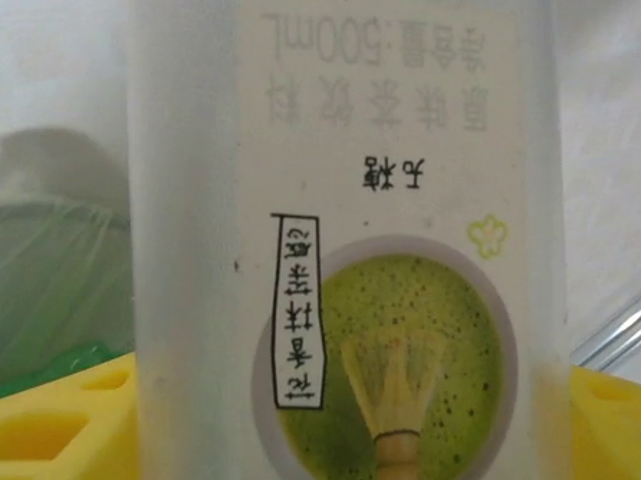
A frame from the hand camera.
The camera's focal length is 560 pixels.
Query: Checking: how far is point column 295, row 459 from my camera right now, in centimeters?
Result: That's 6.5 centimeters.
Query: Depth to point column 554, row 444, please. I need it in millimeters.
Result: Approximately 70 millimeters.
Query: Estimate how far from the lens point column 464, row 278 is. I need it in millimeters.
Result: The depth is 70 millimeters.
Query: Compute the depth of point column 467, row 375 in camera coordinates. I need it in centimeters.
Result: The camera is 6.9 centimeters from point column 467, row 375.
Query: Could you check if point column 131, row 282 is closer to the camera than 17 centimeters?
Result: nope
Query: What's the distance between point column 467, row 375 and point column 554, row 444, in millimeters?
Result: approx 15 millimeters
